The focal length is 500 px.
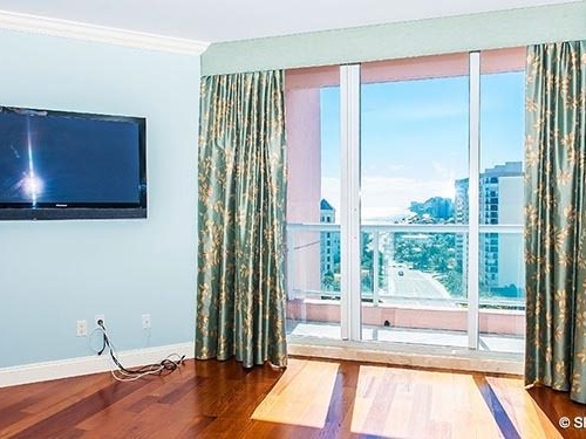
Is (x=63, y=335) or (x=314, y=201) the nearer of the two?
(x=63, y=335)

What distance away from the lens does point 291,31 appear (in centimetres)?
369

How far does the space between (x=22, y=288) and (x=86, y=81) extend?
59.8 inches

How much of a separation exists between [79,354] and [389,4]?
3.21m

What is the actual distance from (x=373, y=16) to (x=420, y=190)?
4.51ft

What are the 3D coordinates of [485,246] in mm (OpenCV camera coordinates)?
(1459, 204, 3801)

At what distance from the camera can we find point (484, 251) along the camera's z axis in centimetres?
380

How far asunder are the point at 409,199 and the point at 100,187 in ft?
7.76

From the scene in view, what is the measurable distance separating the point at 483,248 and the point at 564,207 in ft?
2.37

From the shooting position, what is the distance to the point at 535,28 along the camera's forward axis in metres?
3.27

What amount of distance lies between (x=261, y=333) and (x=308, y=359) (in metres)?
0.46

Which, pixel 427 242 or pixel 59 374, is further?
pixel 427 242

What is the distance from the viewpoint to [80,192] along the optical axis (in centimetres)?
347

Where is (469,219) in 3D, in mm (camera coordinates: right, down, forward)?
(1281, 0, 3646)

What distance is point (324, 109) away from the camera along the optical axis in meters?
4.05

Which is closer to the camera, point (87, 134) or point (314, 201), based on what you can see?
point (87, 134)

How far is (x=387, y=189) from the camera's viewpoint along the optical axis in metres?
4.02

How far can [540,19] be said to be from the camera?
3.26 meters

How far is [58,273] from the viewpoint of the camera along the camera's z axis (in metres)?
3.50

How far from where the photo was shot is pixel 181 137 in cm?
391

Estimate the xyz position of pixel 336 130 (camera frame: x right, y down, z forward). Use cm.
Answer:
(35, -71, 398)
